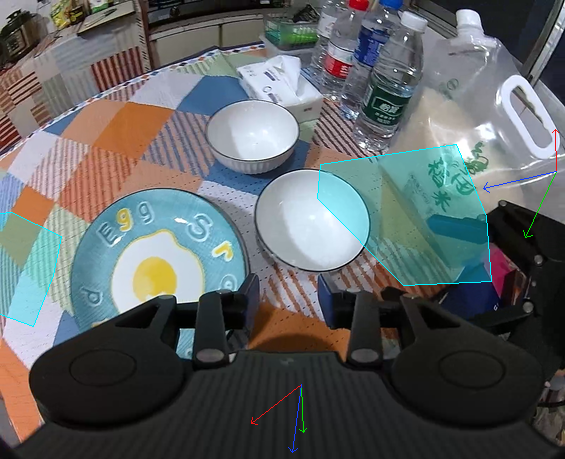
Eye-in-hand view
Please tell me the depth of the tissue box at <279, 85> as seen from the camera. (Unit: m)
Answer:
0.374
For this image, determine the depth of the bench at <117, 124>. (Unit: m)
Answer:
0.388
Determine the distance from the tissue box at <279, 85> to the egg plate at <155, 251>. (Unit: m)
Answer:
0.299
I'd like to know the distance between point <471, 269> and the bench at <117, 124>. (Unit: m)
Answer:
0.638
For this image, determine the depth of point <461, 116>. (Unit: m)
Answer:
0.226
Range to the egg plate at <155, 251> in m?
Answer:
0.264
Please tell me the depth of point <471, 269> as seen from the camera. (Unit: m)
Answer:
0.312
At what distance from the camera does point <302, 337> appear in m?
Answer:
0.261
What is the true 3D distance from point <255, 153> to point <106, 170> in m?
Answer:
0.241
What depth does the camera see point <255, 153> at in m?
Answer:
0.368
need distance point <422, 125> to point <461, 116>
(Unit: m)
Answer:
0.050
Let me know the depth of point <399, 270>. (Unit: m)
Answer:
0.307
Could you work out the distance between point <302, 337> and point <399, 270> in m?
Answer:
0.148
